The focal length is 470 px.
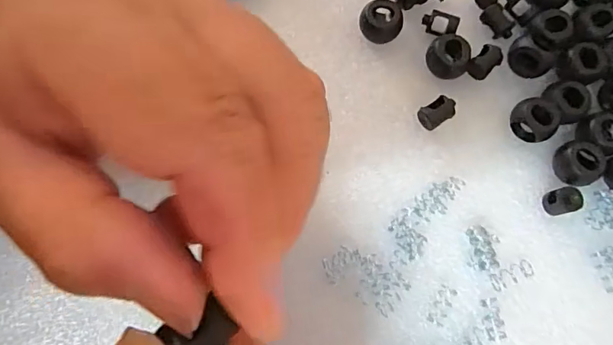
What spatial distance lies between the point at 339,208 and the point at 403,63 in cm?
6.8

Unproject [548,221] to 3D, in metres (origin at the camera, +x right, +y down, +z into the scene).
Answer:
(0.096, 0.020, 0.185)

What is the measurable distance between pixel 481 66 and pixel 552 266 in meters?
0.085

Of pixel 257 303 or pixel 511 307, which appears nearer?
pixel 257 303

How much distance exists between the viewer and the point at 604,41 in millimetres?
190

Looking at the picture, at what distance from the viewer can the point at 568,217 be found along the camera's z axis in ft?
0.607

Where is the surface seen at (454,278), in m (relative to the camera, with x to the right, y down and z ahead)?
(0.056, 0.040, 0.177)

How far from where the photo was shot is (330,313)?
17.5 cm

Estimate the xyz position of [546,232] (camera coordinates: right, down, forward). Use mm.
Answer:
(95, 24, 184)

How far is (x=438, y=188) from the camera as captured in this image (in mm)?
185

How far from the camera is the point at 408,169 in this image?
189 millimetres

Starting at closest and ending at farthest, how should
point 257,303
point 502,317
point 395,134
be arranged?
point 257,303 < point 502,317 < point 395,134

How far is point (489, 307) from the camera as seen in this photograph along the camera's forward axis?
17.4 centimetres

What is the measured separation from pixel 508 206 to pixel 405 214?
0.043 metres

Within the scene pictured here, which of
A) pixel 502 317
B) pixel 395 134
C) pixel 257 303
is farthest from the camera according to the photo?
pixel 395 134

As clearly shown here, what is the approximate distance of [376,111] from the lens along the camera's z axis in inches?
7.73

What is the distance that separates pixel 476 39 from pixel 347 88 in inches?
2.43

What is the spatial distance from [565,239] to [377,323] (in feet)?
0.268

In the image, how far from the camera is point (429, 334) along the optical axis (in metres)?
0.173

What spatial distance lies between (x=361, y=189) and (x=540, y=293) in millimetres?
79

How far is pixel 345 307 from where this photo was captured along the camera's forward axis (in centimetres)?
17.5

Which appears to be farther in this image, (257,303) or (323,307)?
(323,307)

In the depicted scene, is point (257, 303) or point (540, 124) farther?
point (540, 124)
